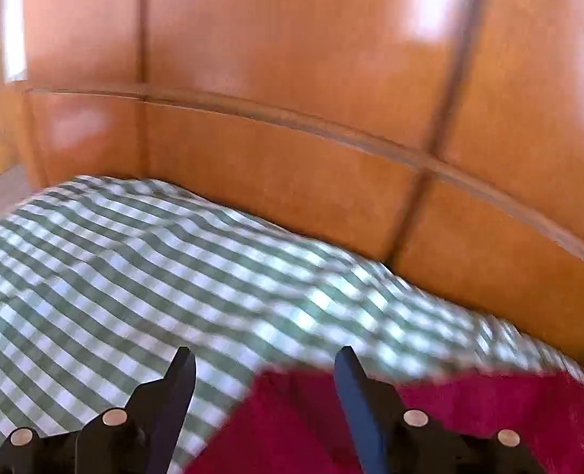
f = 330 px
the depth at point (134,145) (mm)?
approx. 429 millimetres
What's the camera depth reading for point (99,154) (mm)?
approx. 462 millimetres
How far into the scene is point (328,9), counting from the camera (mm)?
approx. 262 millimetres
So how far away from us is point (425,294) in this picture (mm)?
approx. 303 millimetres
Which is the closer of the two, point (341,106) or point (145,79)?
point (341,106)
